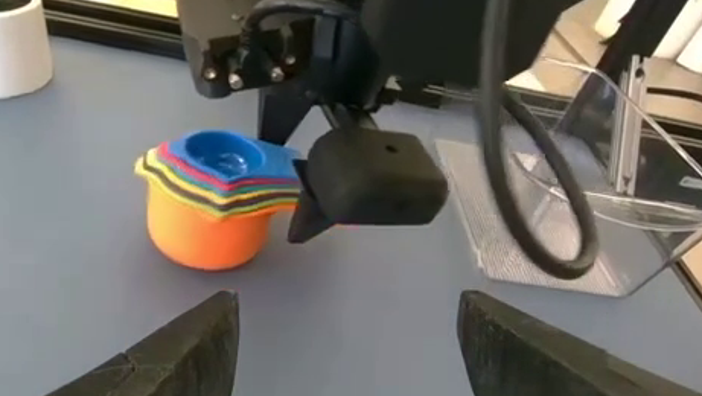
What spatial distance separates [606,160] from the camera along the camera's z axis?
473mm

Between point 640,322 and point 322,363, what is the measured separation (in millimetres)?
253

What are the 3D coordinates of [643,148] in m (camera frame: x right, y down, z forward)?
(0.242, -0.040, 0.434)

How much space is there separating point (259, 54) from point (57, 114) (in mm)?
293

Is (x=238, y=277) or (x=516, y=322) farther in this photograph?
(x=238, y=277)

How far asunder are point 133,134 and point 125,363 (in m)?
0.383

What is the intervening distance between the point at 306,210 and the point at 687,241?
10.21 inches

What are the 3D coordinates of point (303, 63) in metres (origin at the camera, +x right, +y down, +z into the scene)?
(-0.022, -0.060, 0.225)

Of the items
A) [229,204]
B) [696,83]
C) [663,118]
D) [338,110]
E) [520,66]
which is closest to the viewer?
[520,66]

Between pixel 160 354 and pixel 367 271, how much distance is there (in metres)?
0.286

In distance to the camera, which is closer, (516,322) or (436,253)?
(516,322)

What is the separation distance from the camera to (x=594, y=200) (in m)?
0.310

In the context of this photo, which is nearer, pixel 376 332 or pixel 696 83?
pixel 376 332

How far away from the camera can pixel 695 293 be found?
1.403 ft

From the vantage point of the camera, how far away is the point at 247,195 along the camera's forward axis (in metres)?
0.292

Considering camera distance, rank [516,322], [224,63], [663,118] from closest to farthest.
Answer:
[516,322] < [224,63] < [663,118]

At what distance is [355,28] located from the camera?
221 mm

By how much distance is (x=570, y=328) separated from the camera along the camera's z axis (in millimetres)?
358

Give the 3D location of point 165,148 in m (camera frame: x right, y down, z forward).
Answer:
(-0.116, -0.031, 0.301)

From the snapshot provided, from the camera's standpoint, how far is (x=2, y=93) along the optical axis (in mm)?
402

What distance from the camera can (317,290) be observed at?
0.326 m

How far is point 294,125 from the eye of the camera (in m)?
0.334

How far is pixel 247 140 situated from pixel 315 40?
0.385 ft
